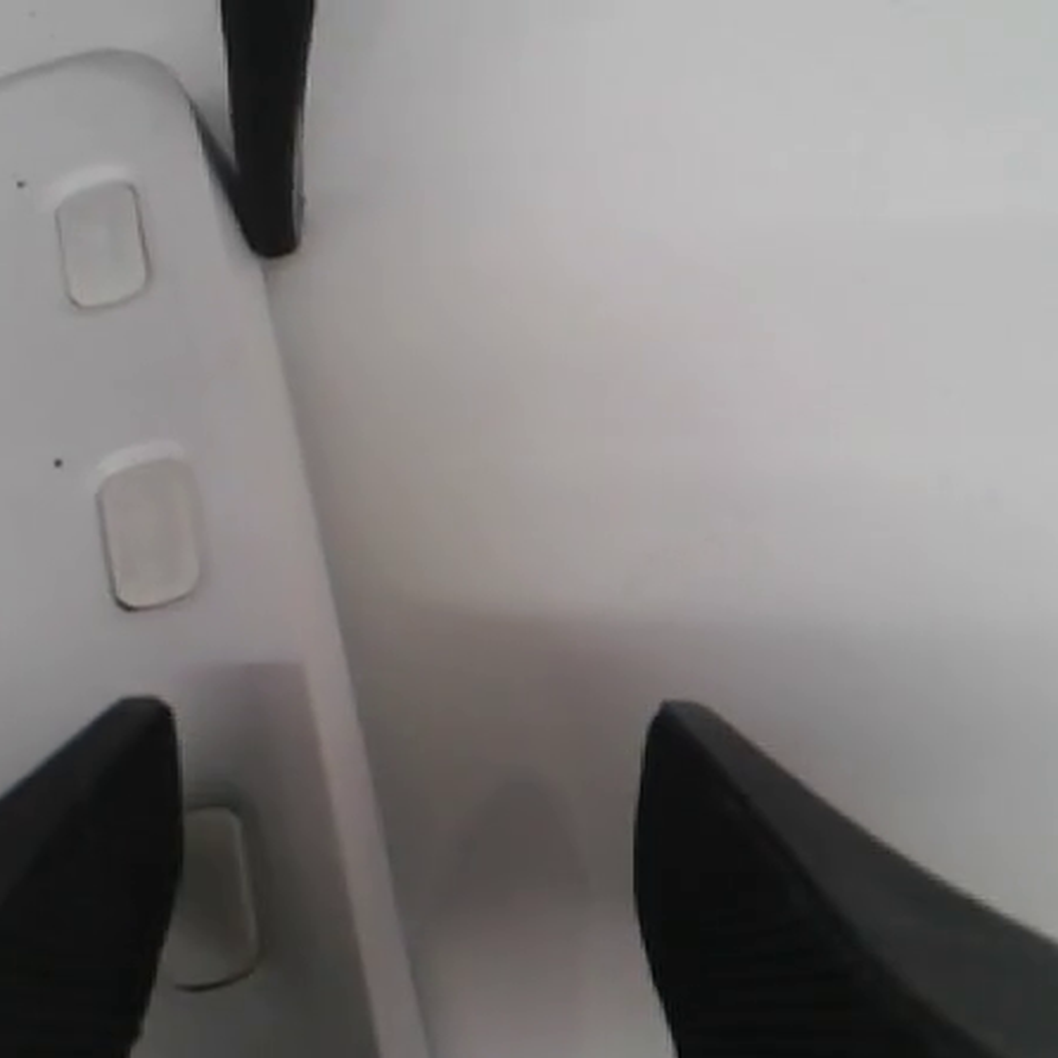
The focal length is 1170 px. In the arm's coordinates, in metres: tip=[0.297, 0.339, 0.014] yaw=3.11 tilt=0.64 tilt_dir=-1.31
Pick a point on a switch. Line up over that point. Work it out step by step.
Switch: pixel (214, 890)
Spot straight below the gripper: (448, 844)
Offset right in the picture: about -0.021 m
Offset up in the picture: about -0.005 m
Picture right, in the arm's axes = (cos(yaw), sin(yaw)) = (cos(3.11), sin(3.11)) = (-1.000, 0.032)
Picture up, in the arm's axes = (-sin(yaw), cos(yaw)) = (-0.032, -1.000)
Move = offset right * picture right + offset up * picture up = -0.021 * (-1.000, 0.032) + (-0.005) * (-0.032, -1.000) = (0.021, 0.004) m
Target = tip + move = (0.297, 0.339) + (0.021, 0.004) = (0.318, 0.343) m
Distance to move = sqrt(0.021^2 + 0.004^2) = 0.021 m
Lined up to begin with (within 0.02 m)? 0.021 >= 0.02, so no
